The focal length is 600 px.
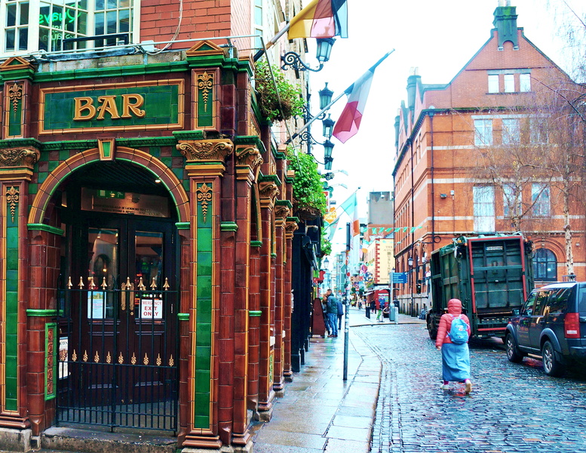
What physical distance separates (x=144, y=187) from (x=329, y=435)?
4.57m

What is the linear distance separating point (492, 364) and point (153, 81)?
12.0 meters

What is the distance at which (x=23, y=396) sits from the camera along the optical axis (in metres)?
7.10

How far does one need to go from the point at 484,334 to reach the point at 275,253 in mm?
11434

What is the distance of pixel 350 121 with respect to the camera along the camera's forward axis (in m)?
11.0

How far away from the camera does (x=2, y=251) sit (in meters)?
7.27

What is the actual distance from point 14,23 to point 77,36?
912mm

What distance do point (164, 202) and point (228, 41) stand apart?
330 centimetres

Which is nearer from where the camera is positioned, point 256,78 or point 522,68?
point 256,78

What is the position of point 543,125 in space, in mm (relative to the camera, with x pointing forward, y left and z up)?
(22016, -9190, 3695)

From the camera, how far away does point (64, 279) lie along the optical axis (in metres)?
8.27

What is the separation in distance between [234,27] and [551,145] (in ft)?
70.9

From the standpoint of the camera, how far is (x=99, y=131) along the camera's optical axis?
7242 mm

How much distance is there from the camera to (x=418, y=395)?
11.1 m

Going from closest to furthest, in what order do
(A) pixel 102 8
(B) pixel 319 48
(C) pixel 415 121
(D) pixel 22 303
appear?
(D) pixel 22 303
(A) pixel 102 8
(B) pixel 319 48
(C) pixel 415 121

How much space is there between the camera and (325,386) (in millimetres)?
11523

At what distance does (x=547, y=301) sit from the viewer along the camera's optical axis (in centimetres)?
1347

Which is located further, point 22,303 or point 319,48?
point 319,48

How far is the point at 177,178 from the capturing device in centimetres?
697

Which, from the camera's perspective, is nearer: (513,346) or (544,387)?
(544,387)

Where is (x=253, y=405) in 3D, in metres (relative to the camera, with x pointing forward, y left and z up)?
(8.21, 0.54, -2.44)

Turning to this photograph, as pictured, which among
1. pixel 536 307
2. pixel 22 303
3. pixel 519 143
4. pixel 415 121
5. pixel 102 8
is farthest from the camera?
pixel 415 121

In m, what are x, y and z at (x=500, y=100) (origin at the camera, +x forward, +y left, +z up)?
(44.94, -15.54, 9.46)
